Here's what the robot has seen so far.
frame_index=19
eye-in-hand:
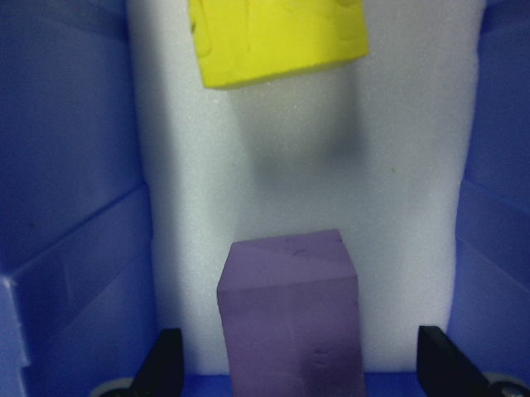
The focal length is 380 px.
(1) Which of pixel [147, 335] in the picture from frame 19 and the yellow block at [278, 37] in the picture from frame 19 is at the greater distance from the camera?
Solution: Pixel [147, 335] in the picture from frame 19.
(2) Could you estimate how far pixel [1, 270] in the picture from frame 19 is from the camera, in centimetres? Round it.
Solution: 11 centimetres.
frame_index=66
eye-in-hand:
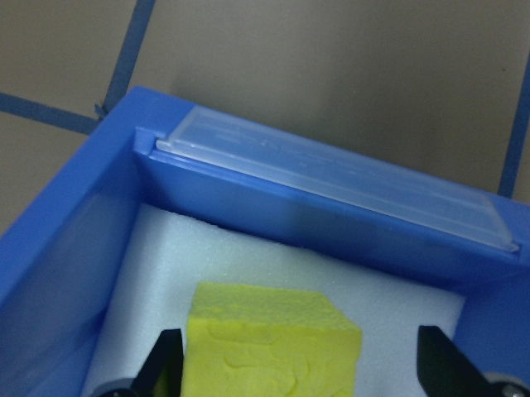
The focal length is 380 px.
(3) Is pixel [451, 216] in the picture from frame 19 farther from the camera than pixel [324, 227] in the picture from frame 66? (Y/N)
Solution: Y.
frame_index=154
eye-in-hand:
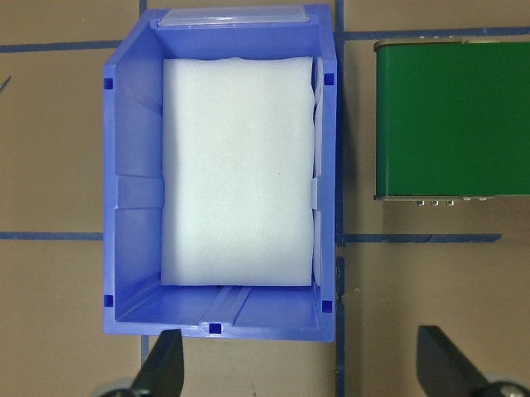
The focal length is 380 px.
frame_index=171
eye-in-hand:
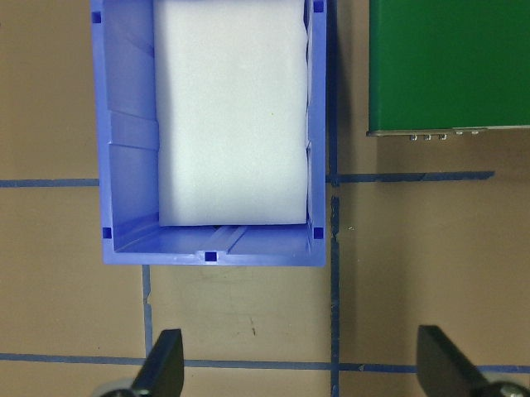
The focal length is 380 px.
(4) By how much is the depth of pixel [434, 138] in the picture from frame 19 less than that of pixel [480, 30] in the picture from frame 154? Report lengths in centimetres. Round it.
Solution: 24 centimetres.
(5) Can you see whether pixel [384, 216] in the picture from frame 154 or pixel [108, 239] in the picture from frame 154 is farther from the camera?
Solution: Pixel [384, 216] in the picture from frame 154.
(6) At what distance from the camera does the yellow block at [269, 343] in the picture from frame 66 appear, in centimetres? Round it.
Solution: 12 centimetres.
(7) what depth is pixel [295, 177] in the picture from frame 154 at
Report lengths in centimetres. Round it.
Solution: 42 centimetres.
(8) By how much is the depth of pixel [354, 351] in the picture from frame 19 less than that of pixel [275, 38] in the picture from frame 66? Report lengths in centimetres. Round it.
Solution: 7 centimetres.
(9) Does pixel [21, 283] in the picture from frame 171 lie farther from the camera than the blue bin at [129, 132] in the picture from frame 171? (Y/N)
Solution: Y.
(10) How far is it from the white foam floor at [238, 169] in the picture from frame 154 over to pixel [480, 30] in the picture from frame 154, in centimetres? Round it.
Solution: 32 centimetres.
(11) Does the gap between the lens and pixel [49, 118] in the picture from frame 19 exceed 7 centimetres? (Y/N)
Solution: Y.
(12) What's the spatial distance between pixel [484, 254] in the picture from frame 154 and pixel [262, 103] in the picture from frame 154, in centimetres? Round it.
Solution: 30 centimetres.
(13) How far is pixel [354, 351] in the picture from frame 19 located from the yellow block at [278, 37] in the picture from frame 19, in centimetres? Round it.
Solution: 13 centimetres.
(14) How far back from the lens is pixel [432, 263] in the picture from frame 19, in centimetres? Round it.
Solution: 21 centimetres.
